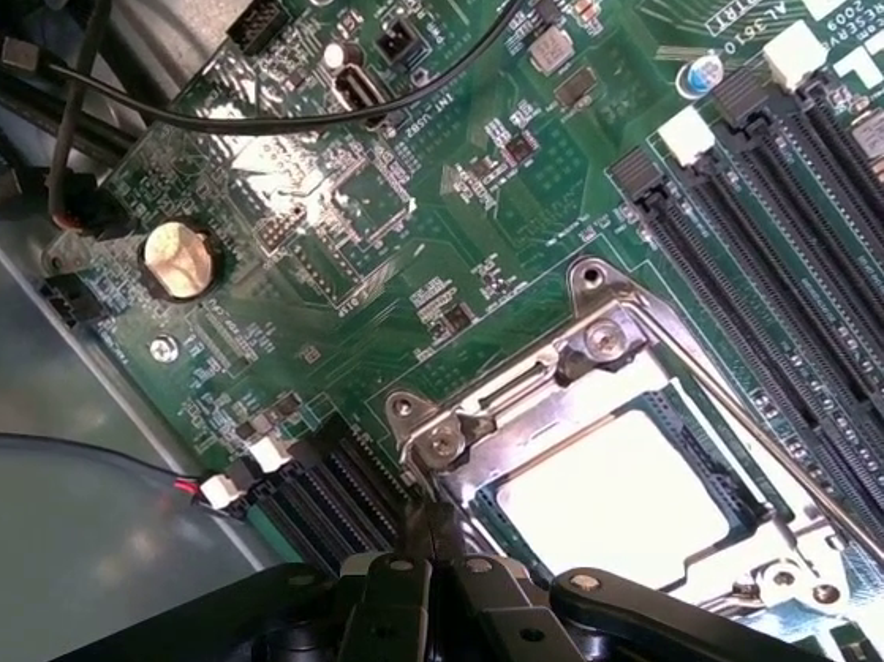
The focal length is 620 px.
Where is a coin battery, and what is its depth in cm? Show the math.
Pixel: (181, 259)
Edge pixels: (178, 221), (178, 300)
Size in the image = 300 − 221 = 79 px
True size ≈ 2.1 cm
Distance from the camera = focal length × true size / size in the image = 620 × 2.1 / 79 = 16.5 cm
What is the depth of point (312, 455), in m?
0.153
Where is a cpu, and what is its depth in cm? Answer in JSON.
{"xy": [608, 493], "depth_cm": 14.8}
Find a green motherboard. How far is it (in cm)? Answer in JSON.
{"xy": [347, 209], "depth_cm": 15.3}
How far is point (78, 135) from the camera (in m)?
0.173
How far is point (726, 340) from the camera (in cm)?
13.6
